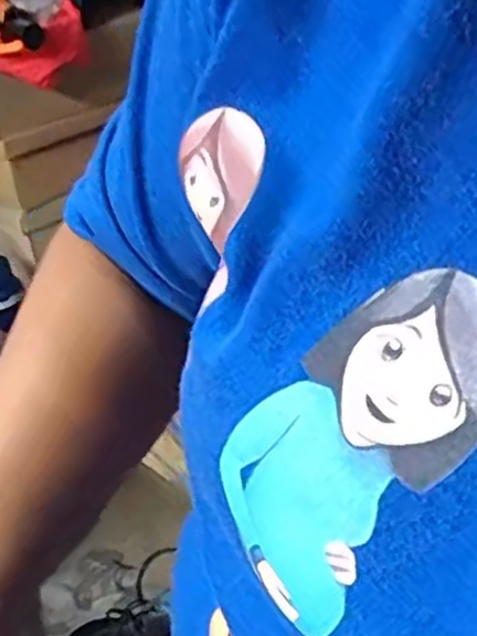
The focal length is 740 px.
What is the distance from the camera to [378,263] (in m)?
0.178

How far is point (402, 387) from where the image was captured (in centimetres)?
16.6

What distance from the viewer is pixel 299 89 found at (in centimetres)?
20.5

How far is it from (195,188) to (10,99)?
875mm

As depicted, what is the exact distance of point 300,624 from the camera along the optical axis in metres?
0.169

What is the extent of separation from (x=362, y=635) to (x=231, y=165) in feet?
0.418

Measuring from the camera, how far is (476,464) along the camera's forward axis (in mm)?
154

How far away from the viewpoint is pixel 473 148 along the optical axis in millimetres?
170

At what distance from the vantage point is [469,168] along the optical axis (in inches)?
6.68

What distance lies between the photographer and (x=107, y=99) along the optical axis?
3.650 feet

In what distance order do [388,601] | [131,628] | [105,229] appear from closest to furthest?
[388,601]
[105,229]
[131,628]

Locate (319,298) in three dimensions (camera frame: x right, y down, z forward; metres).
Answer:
(0.019, -0.004, 0.183)

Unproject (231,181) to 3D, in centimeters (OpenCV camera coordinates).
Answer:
(-0.2, -3.7, 21.0)

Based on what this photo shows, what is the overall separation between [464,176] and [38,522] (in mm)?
201

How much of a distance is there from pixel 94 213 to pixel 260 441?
0.173m

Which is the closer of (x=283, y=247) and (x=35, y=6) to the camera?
(x=283, y=247)

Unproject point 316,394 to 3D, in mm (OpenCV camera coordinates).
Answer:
(18, 18, 174)

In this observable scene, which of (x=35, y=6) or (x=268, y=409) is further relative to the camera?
(x=35, y=6)

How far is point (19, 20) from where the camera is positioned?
3.062ft

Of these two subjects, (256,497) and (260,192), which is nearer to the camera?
(256,497)

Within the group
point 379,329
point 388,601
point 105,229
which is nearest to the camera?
point 388,601
